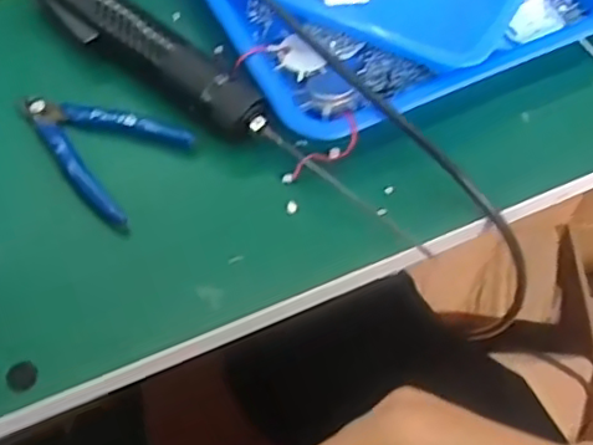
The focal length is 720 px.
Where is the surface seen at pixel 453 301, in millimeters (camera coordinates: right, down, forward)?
(167, 83, 808)

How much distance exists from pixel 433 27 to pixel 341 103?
3.17 inches

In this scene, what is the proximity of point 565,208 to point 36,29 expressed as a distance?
1.840ft

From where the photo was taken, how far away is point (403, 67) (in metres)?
0.468

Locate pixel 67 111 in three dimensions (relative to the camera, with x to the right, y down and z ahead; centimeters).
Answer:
(-14.5, -7.1, 44.1)

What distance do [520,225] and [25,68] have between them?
519 mm

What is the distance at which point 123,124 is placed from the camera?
0.434 meters

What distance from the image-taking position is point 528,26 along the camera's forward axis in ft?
1.584

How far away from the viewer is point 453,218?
424 mm

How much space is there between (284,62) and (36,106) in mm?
161

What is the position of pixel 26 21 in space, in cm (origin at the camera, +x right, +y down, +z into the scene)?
(-19.1, -14.2, 48.5)

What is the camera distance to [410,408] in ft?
1.206

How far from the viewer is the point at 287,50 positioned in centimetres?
46.7

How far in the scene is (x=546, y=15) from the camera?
1.615 feet

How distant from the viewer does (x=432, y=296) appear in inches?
32.06

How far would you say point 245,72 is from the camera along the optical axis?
0.443m
